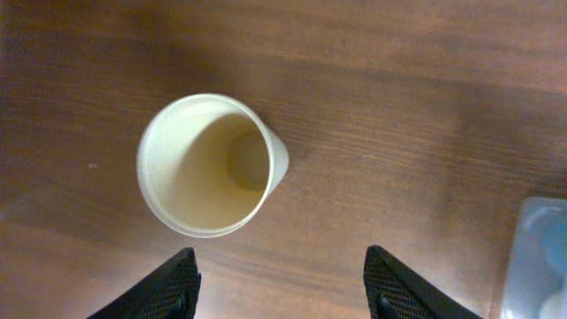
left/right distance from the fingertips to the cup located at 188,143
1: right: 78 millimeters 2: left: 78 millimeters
2
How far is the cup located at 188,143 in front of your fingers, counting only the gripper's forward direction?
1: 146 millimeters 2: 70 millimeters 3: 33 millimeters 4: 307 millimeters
1
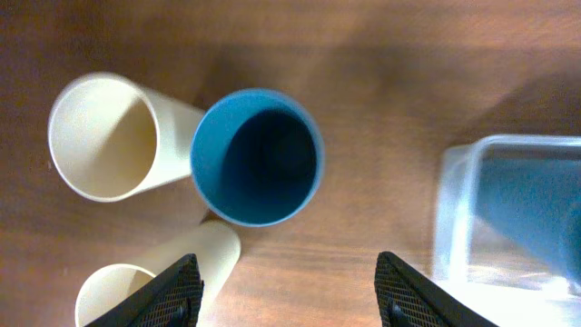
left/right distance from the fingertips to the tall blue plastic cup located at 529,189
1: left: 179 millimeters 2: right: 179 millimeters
2
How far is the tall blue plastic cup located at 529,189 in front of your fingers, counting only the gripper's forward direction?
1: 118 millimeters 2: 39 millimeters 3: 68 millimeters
1
